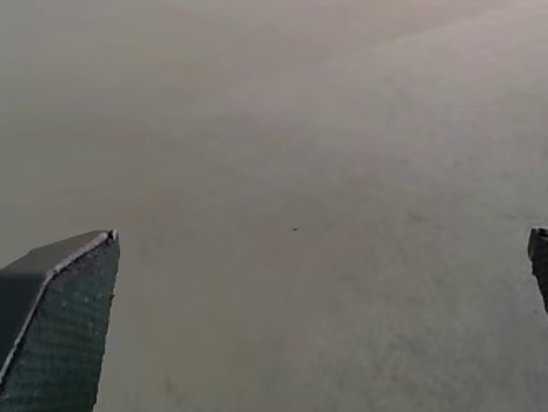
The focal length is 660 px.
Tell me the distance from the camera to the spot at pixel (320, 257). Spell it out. Twenty-one centimetres.
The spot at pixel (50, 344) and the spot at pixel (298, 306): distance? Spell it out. Twelve centimetres.
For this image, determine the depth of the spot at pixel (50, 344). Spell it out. Seven centimetres.
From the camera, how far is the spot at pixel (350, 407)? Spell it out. Seventeen centimetres.
